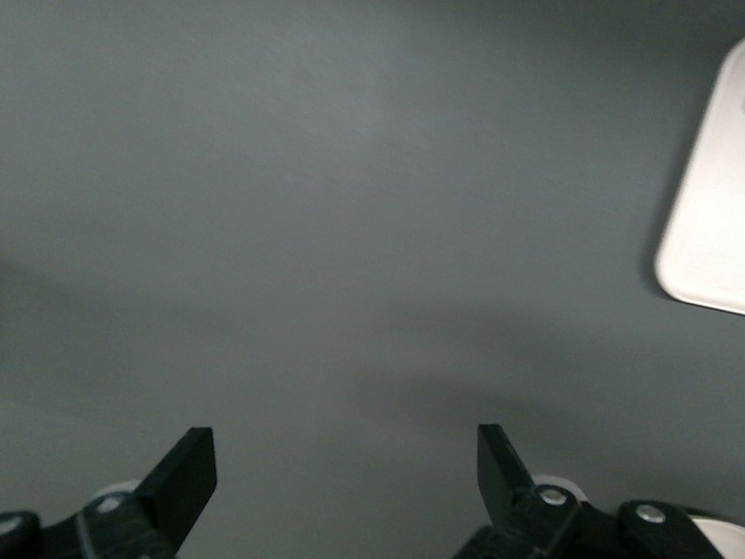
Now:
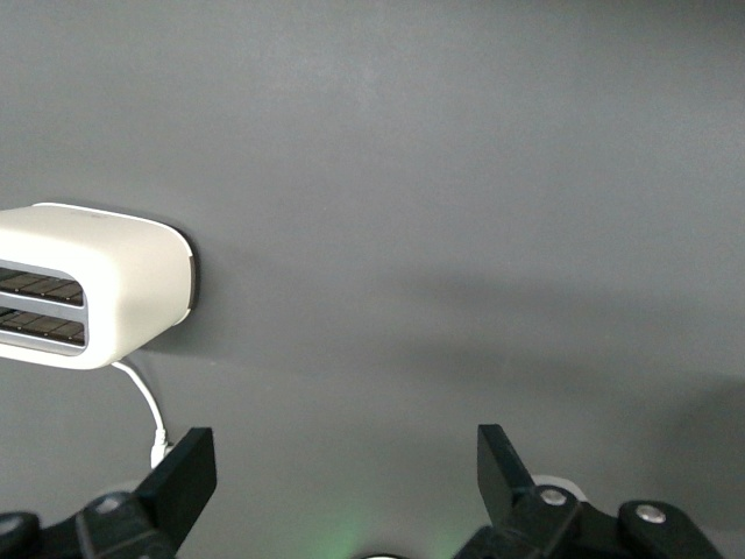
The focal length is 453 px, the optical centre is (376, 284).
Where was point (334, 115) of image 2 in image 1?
[117, 114]
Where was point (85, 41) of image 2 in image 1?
out of view
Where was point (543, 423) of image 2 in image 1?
[359, 502]
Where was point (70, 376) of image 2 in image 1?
out of view
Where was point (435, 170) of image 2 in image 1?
[231, 187]
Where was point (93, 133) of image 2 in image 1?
out of view
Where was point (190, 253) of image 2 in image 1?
out of view
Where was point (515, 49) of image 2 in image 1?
[320, 53]
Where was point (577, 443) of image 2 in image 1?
[400, 530]
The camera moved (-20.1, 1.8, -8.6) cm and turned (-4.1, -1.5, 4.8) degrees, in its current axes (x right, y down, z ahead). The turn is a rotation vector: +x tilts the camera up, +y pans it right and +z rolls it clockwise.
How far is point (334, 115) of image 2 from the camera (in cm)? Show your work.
Same point in image 1: (117, 114)
Lens distortion: small
Corrected for the turn = (117, 114) rotated by (4.1, 1.5, -4.8) degrees = (111, 101)
Disparity in x = 111 - 334 = -223 px
Pixels from centre = 111 - 376 = -265 px
Depth = (focal length · move right - pixels from centre · move ahead) / disparity = (453 · (-20.1) - (-265) · (-8.6)) / (-223) = (-9105.3 - 2279) / (-223) = -11384.3 / (-223) = 51.1 cm
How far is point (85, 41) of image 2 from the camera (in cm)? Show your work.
Same point in image 1: out of view, so can't triangulate
Depth by eye ≈ 51.2 cm
